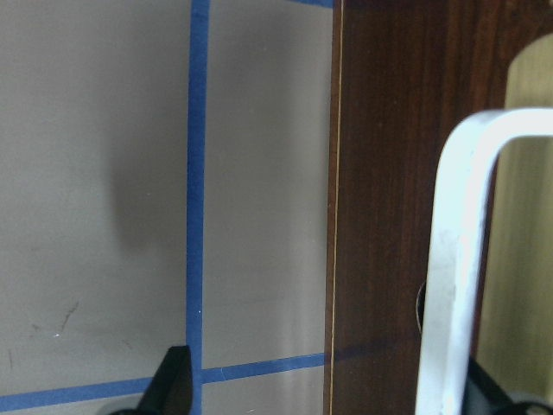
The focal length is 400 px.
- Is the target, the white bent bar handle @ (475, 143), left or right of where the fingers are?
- Pretty sure it's right.
